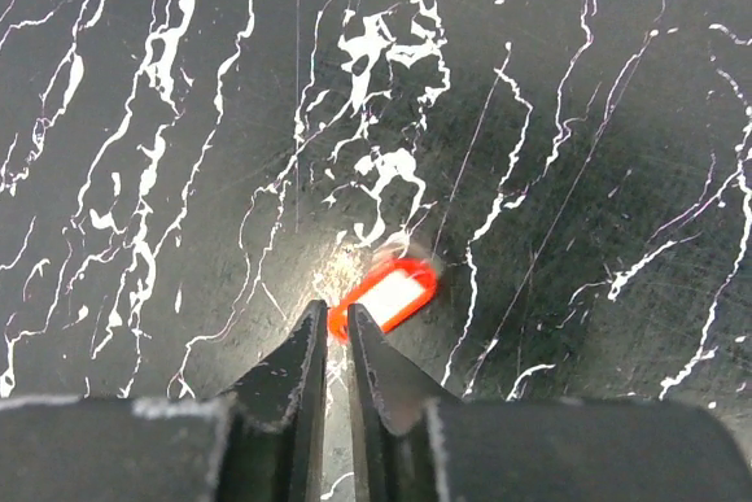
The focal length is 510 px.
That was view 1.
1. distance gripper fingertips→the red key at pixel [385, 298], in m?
0.050 metres
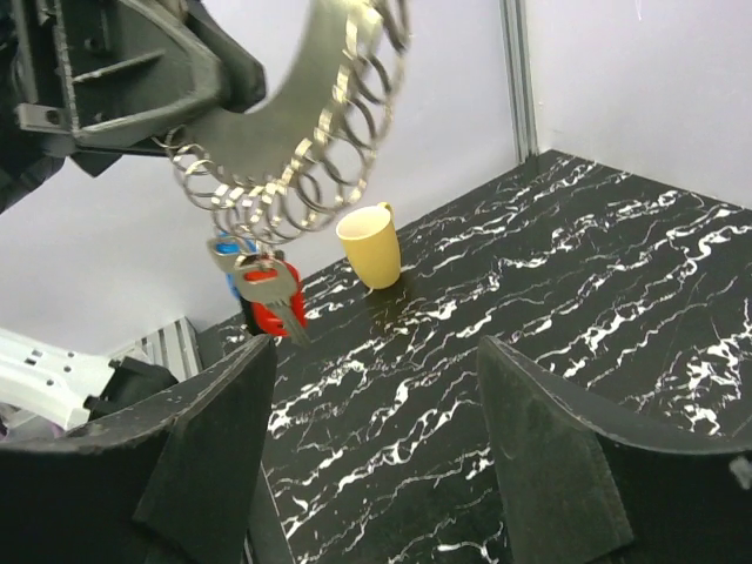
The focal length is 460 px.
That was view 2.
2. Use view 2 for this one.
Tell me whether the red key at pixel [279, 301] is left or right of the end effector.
Left
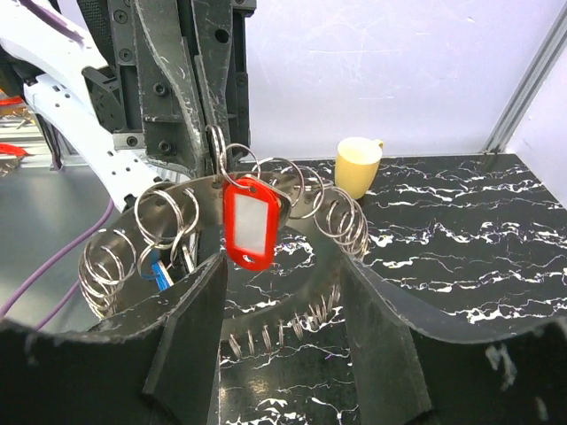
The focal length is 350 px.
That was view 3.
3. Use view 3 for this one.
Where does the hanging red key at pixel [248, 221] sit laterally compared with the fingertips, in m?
0.013 metres to the left
